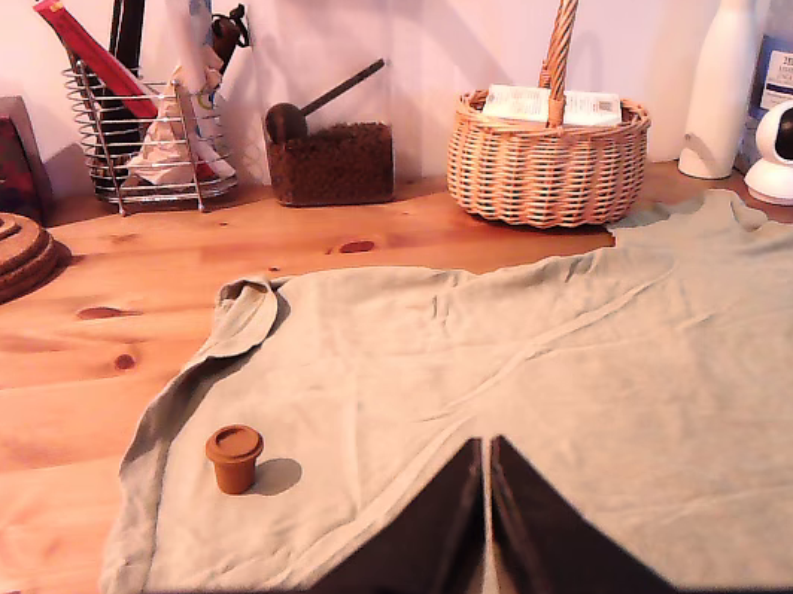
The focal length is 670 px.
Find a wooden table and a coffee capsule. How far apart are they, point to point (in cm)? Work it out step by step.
Wooden table: pixel (64, 377), depth ≈ 48.2 cm
Coffee capsule: pixel (234, 456), depth ≈ 37.2 cm
Offset across the image ≈ 16.0 cm
Depth offset = 48.2 - 37.2 = 11.0 cm
Total distance = √(offset across the image² + depth offset²) = √(16.0² + 11.0²) = 19.4 cm
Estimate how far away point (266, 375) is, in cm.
48.4
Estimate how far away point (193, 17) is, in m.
0.666
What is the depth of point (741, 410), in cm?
46.5
